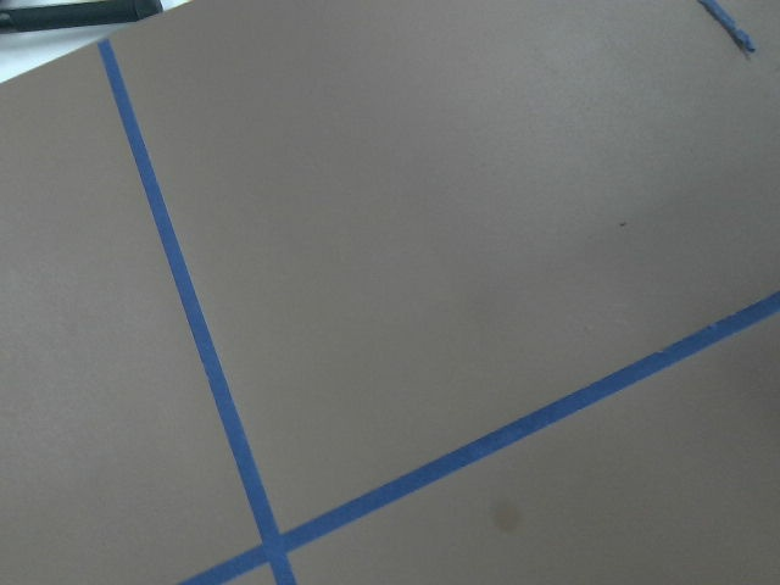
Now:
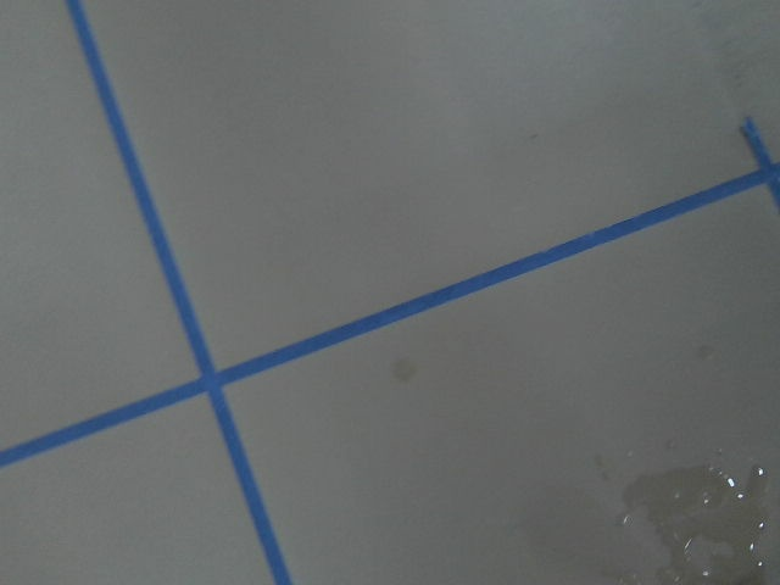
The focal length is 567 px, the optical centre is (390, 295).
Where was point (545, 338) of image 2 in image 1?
[683, 460]
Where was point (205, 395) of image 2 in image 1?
[267, 566]
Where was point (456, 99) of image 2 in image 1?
[525, 198]
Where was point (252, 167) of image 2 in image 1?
[312, 294]
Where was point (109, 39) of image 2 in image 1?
[165, 187]
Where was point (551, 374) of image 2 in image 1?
[701, 508]
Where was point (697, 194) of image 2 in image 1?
out of view
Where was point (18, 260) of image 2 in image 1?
[66, 418]
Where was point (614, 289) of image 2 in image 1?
[759, 389]
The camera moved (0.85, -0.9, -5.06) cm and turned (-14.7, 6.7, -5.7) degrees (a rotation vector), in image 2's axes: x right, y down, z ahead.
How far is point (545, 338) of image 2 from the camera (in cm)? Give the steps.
Same point in image 1: (683, 460)
Lens distortion: small
Without the rotation = (683, 460) rotated by (14.7, -6.7, 5.7) degrees = (584, 328)
Disparity in x = 584 - 545 = 39 px
Pixels from centre = 584 - 390 = 194 px
Depth = (focal length × move right - pixels from centre × move ahead) / disparity = (567 × 0.85 - 194 × (-5.06)) / 39 = (481.95 - (-981.64)) / 39 = 1463.59 / 39 = 37.5 cm
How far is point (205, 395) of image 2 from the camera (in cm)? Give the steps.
Same point in image 1: (267, 566)
Lens distortion: small
Without the rotation = (267, 566) rotated by (14.7, -6.7, 5.7) degrees = (190, 394)
Disparity in x = 190 - 205 = -15 px
Pixels from centre = 190 - 390 = -200 px
Depth = (focal length × move right - pixels from centre × move ahead) / disparity = (567 × 0.85 - (-200) × (-5.06)) / (-15) = (481.95 - 1012) / (-15) = -530.05 / (-15) = 35.3 cm
